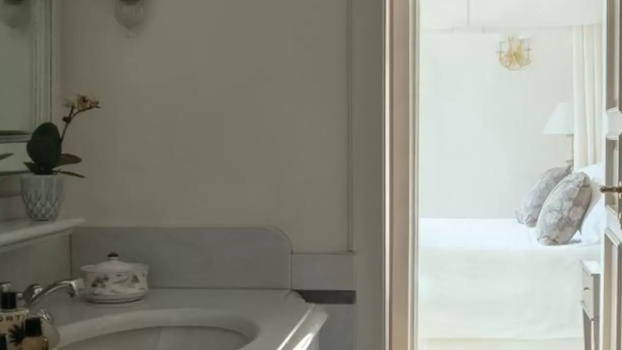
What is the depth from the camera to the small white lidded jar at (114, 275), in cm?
193.9
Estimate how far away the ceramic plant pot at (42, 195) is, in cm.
179.9
